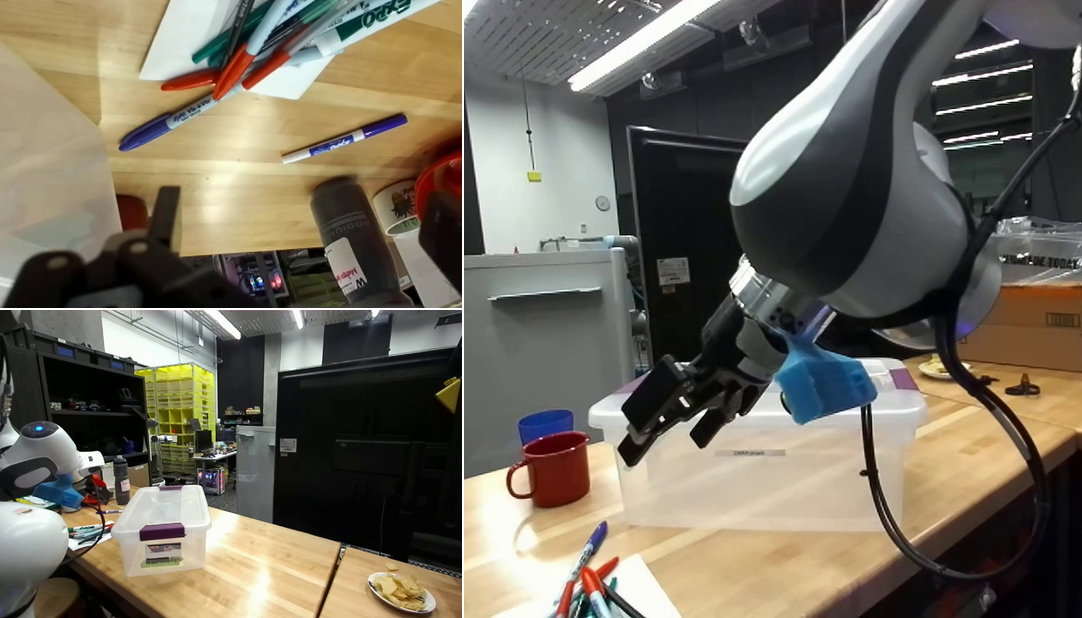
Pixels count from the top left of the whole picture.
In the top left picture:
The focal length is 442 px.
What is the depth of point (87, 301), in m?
0.106
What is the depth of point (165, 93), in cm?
35.4
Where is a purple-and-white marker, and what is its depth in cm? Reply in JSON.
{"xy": [345, 139], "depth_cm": 48.3}
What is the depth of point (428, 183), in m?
0.582
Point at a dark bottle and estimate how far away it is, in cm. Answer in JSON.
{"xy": [349, 234], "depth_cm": 54.8}
